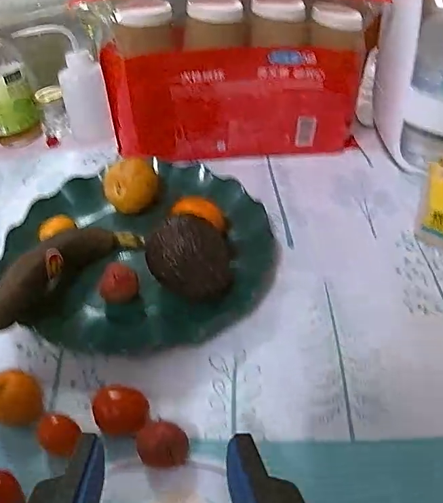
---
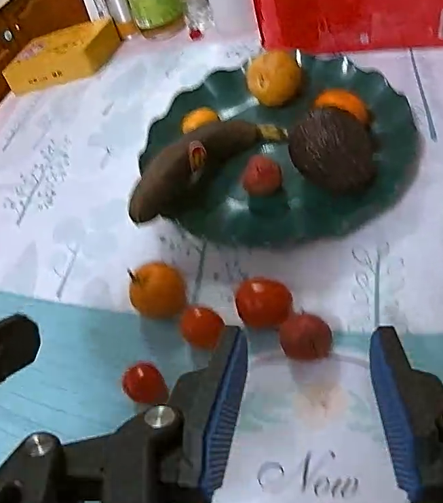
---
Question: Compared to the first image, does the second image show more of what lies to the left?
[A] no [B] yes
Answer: [B]

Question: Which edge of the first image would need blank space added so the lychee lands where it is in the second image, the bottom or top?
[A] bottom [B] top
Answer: [A]

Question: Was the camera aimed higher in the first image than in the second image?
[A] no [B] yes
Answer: [B]

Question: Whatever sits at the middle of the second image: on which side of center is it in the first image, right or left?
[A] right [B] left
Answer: [B]

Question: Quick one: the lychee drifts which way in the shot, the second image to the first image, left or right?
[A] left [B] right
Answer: [A]

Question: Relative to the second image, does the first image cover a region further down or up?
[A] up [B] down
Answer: [A]

